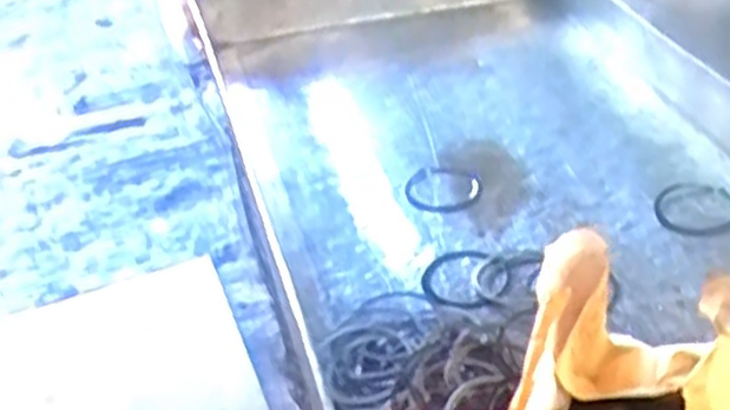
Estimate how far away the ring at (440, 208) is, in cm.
135.3
